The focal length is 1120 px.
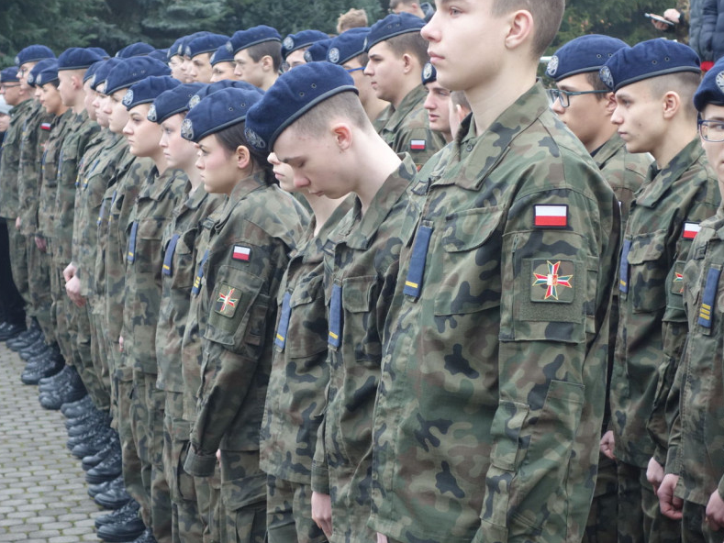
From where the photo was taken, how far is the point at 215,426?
4256 mm

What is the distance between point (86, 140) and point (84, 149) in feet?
0.21

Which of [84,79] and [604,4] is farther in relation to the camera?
[604,4]

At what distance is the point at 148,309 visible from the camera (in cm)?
573

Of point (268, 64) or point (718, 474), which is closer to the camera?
point (718, 474)

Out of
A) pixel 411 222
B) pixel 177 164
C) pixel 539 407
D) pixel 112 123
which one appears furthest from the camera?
pixel 112 123

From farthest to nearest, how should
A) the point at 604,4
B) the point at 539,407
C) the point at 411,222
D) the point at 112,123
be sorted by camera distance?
the point at 604,4 > the point at 112,123 > the point at 411,222 > the point at 539,407

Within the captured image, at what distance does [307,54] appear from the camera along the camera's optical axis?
7266 mm

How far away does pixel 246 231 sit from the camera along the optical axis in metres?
4.30

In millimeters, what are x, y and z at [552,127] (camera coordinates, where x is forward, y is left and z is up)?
(2660, -454, 343)

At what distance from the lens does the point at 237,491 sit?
14.1 ft

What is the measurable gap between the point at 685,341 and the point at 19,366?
25.5ft

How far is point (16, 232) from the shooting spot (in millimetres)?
10819

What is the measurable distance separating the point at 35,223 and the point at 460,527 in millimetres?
8271

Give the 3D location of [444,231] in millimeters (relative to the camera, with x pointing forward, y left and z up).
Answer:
(2662, -196, 95)

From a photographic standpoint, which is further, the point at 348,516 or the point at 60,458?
the point at 60,458

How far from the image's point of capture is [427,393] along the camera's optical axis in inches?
103

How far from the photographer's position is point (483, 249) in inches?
101

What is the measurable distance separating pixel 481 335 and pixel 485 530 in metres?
0.44

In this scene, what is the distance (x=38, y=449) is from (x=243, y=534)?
401cm

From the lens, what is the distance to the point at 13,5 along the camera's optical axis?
20.4m

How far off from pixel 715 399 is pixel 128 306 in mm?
3249

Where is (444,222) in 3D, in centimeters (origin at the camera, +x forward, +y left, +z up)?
(267, -20, 12)
